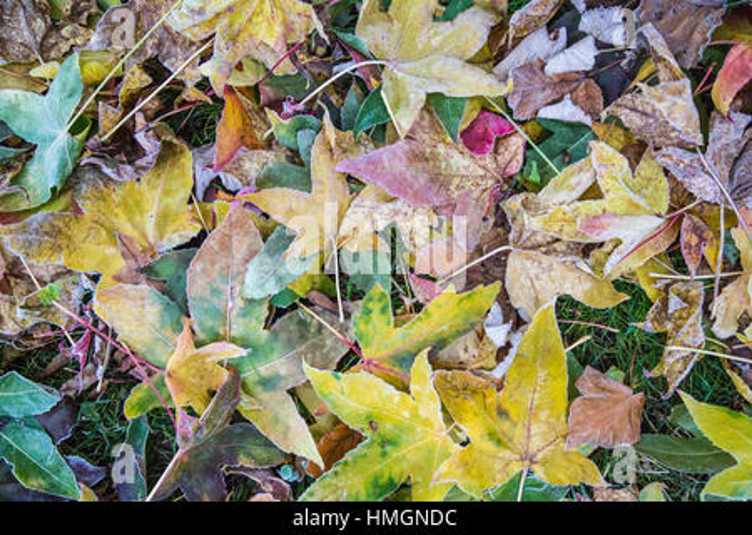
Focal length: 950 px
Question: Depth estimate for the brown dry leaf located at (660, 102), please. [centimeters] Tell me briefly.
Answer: The brown dry leaf located at (660, 102) appears at a camera distance of 50.9 centimeters.

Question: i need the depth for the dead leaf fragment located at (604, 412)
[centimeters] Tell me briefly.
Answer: In camera coordinates, the dead leaf fragment located at (604, 412) has a depth of 52.6 centimeters.

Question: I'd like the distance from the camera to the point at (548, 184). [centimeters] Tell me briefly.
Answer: Measured from the camera, the point at (548, 184) is 52.2 centimeters away.

